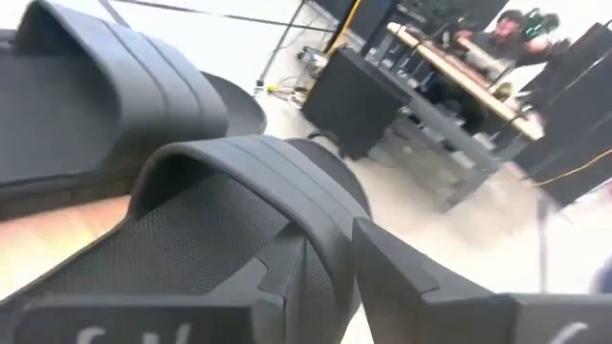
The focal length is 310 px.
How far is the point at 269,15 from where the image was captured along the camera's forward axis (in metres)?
3.325

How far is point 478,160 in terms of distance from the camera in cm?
223.5

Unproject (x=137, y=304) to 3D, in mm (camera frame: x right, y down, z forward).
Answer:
(-19, 15, 35)

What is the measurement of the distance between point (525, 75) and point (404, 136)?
1085 mm

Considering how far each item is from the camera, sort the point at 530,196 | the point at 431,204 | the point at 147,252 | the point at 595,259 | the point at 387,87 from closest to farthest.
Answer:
the point at 147,252, the point at 387,87, the point at 431,204, the point at 595,259, the point at 530,196

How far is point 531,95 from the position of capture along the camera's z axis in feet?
7.932

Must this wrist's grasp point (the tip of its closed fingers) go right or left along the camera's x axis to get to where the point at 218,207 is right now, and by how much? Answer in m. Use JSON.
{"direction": "left", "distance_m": 0.055}

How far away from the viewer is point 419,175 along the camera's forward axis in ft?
8.287

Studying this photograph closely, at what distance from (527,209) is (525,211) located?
0.099 metres

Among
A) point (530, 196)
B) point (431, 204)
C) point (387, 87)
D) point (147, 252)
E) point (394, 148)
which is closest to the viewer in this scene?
point (147, 252)

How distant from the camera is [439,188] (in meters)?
2.518

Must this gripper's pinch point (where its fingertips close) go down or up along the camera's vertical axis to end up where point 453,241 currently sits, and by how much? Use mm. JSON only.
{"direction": "down", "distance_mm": 446}

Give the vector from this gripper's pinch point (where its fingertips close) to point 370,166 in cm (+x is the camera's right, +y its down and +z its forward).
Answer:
(47.9, -7.2, 217.7)

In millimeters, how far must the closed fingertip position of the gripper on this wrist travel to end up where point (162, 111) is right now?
100

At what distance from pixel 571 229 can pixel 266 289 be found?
449.0 centimetres

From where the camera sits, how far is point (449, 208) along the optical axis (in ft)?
7.843

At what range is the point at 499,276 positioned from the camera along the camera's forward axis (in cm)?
209.4

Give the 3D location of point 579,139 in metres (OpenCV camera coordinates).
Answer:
(3.048, -0.378, 3.400)

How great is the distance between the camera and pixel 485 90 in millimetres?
2059

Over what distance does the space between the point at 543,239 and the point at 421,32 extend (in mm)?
2221

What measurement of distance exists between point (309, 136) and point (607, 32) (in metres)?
3.170

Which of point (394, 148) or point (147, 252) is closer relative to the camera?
point (147, 252)

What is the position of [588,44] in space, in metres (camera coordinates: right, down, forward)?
(2.797, -1.275, 3.023)

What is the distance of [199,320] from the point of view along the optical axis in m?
0.035

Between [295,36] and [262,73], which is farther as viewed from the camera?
[295,36]

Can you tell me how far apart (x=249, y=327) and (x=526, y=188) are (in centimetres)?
448.2
